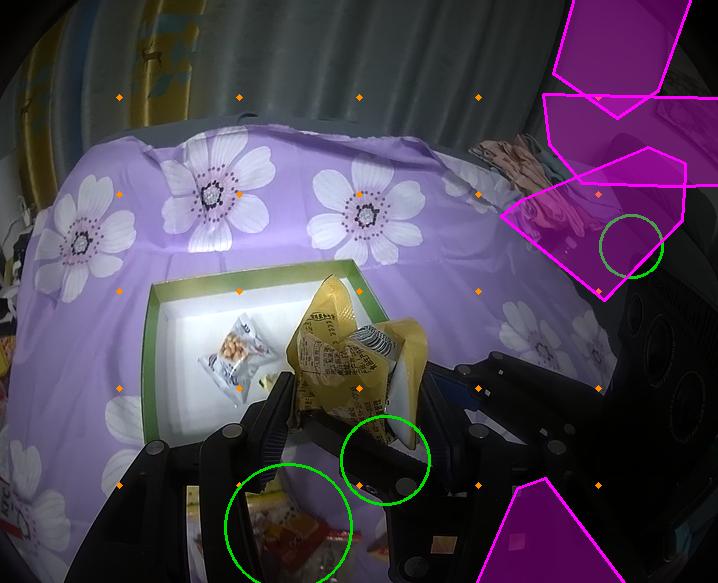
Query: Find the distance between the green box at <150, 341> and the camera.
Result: 23.5 centimetres
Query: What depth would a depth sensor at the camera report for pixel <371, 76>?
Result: 69.6 centimetres
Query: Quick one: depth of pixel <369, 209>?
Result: 52.6 centimetres
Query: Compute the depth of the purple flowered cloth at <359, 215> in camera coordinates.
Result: 52.5 centimetres
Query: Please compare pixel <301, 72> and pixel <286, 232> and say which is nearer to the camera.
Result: Pixel <286, 232>
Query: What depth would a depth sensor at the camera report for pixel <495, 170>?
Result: 60.5 centimetres
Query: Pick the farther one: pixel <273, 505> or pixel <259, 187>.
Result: Pixel <259, 187>
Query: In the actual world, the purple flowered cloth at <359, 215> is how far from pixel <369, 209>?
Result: 2.4 centimetres
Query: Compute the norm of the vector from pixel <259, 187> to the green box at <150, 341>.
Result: 32.4 centimetres
